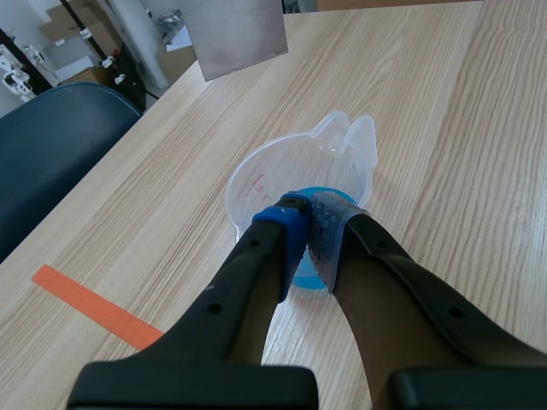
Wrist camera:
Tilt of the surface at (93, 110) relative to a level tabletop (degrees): 62
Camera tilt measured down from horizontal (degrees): 48
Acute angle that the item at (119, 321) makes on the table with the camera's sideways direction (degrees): 28
